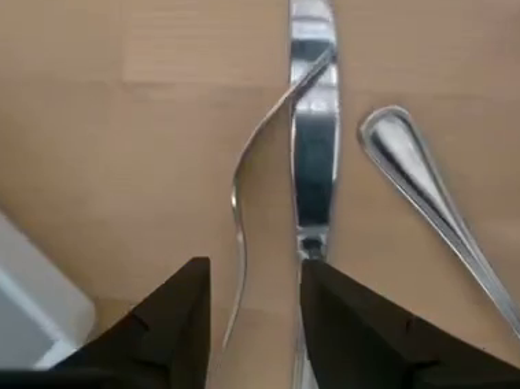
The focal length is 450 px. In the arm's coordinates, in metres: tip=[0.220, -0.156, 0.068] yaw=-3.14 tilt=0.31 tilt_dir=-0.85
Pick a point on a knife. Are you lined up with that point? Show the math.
Knife: pixel (312, 107)
Where the gripper would land: (282, 223)
Gap right in the picture ≈ 0.011 m
Gap up in the picture ≈ 0.047 m
Picture right, in the arm's axes = (cos(yaw), sin(yaw)) = (cos(-3.14), sin(-3.14)) = (-1.000, -0.002)
Picture up, in the arm's axes = (-sin(yaw), cos(yaw)) = (0.002, -1.000)
Move = gap right × picture right + gap up × picture up = 0.011 × (-1.000, -0.002) + 0.047 × (0.002, -1.000) = (-0.011, -0.047) m
Target = tip + move = (0.220, -0.156) + (-0.011, -0.047) = (0.209, -0.203) m
Distance to move = √((-0.011)² + (-0.047)²) = 0.048 m
Lined up (within 0.02 m)? 0.048 ≥ 0.02, so no
